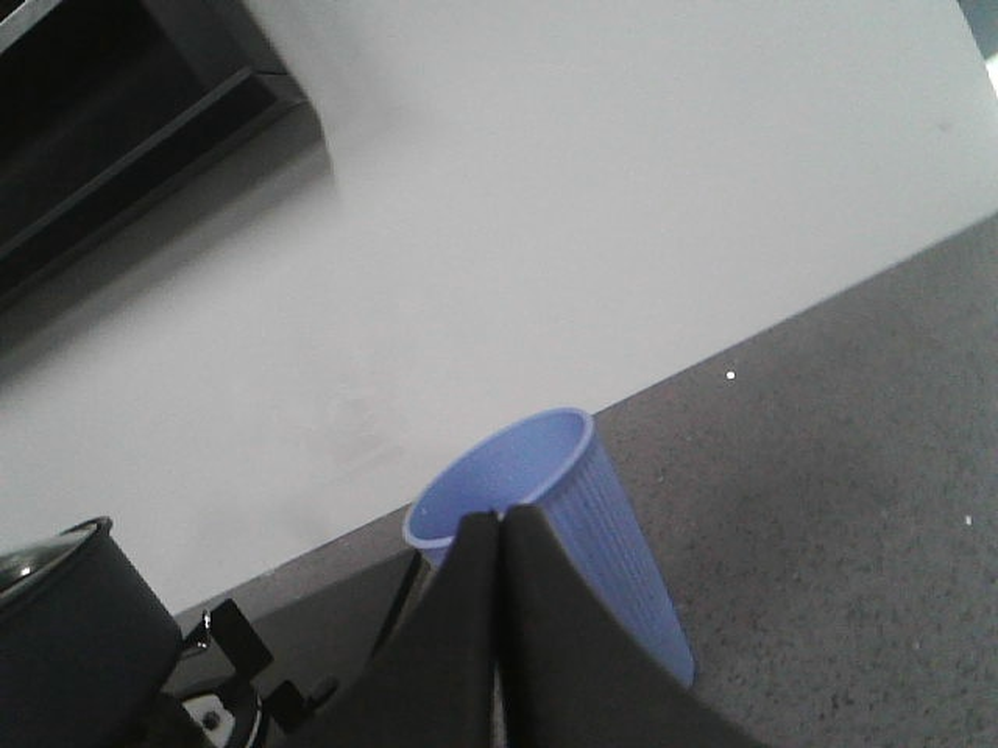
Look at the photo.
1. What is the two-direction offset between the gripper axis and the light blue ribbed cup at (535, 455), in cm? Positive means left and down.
(-1.4, 7.6)
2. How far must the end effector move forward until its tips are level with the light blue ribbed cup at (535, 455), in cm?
17.9
